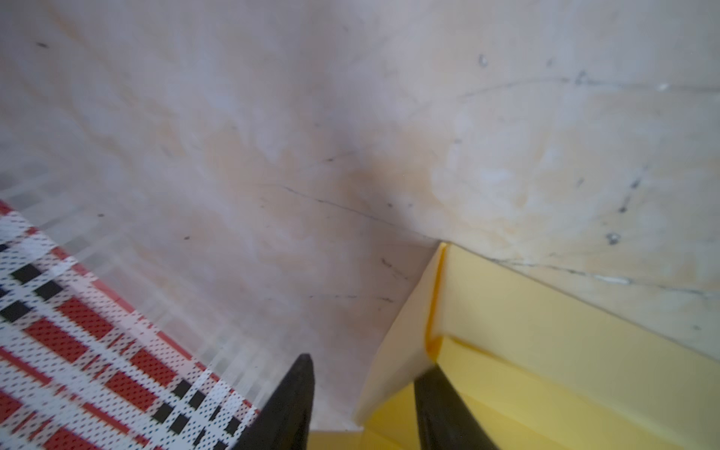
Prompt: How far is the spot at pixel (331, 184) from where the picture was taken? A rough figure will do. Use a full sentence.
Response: The spot at pixel (331, 184) lies at roughly 4 in from the camera.

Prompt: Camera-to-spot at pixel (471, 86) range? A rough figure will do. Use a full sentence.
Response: From where the picture was taken, the spot at pixel (471, 86) is about 3 in away.

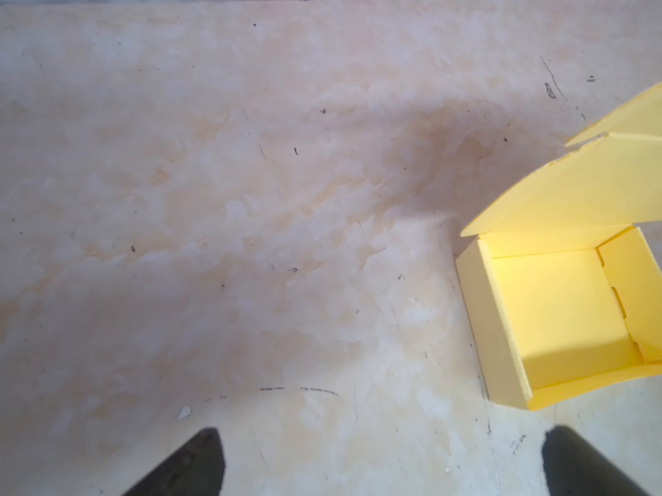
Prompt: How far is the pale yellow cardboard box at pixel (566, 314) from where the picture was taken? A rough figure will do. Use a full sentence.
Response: The pale yellow cardboard box at pixel (566, 314) lies at roughly 10 in from the camera.

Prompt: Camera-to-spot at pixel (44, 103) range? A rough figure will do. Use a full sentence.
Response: From where the picture was taken, the spot at pixel (44, 103) is about 11 in away.

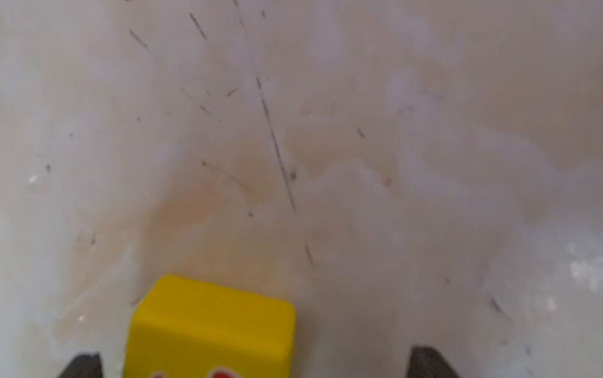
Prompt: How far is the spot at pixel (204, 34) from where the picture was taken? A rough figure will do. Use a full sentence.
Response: The spot at pixel (204, 34) lies at roughly 4 in from the camera.

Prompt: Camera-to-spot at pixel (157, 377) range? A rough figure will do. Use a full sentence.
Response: From where the picture was taken, the spot at pixel (157, 377) is about 4 in away.

